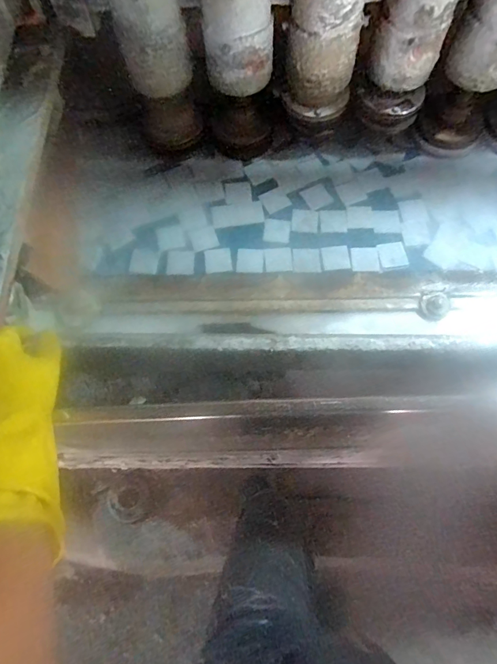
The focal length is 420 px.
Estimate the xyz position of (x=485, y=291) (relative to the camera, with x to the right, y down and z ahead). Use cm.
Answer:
(40.1, -6.9, 70.7)

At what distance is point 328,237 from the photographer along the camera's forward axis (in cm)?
74.2

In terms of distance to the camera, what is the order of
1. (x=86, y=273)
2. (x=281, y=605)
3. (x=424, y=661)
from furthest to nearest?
(x=424, y=661) > (x=86, y=273) > (x=281, y=605)

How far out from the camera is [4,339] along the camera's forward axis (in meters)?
0.420

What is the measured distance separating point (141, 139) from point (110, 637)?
1.135 metres

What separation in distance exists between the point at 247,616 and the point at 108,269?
0.566m

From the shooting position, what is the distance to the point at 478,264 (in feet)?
2.378

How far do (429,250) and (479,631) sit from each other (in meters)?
0.934

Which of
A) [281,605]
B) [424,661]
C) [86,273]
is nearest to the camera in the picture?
[281,605]

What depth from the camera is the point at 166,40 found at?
0.591 meters

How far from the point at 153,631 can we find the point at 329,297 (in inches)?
37.27

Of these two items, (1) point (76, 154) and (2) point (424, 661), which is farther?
(2) point (424, 661)

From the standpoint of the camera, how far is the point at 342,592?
1.073m

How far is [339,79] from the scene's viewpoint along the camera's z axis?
2.138 ft

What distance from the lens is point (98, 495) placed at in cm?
105.4

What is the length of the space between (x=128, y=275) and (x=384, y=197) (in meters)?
0.484

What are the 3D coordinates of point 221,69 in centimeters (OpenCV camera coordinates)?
(-4.1, -39.2, 62.6)

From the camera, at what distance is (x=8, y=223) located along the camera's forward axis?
1.720 feet

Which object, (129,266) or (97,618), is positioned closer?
(129,266)

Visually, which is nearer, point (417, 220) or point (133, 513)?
point (417, 220)

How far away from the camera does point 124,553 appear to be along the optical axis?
102.6 centimetres

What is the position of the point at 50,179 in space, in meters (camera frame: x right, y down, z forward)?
(-0.353, -0.271, 0.745)

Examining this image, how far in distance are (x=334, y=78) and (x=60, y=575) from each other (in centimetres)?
120.8
